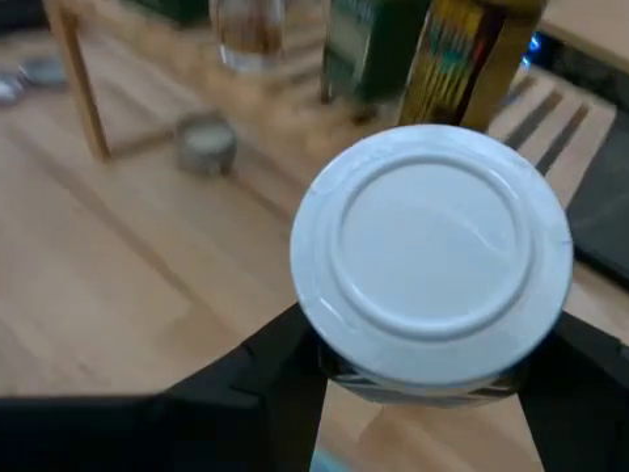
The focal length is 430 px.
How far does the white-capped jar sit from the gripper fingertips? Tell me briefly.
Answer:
3.8 centimetres in a straight line.
